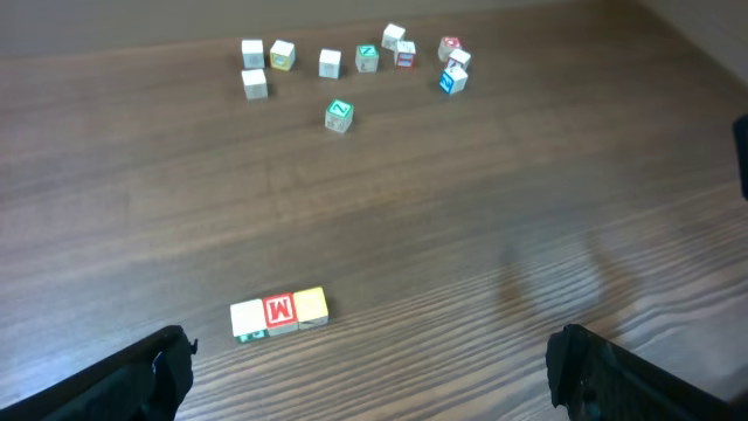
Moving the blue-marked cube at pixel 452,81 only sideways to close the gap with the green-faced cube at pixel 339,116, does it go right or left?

left

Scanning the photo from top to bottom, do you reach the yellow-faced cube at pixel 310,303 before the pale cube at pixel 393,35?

no

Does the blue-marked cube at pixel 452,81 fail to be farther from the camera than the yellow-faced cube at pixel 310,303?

no

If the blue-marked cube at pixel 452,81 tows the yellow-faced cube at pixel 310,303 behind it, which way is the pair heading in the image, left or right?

right

